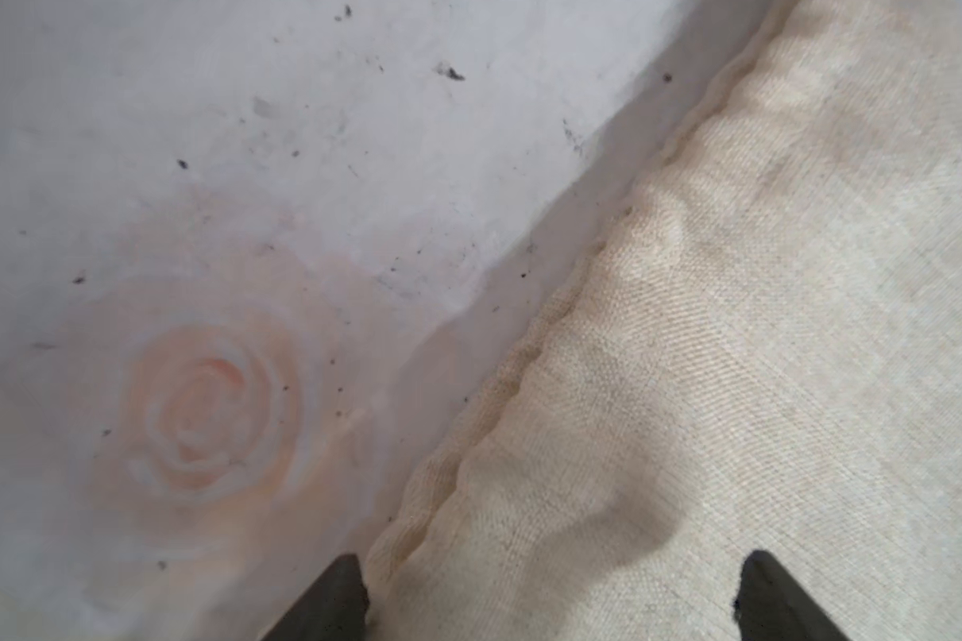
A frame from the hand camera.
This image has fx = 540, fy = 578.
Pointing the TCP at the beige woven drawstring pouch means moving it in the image up.
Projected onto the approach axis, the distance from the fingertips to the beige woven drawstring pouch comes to 3.3 centimeters.
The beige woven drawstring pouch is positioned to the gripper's right.
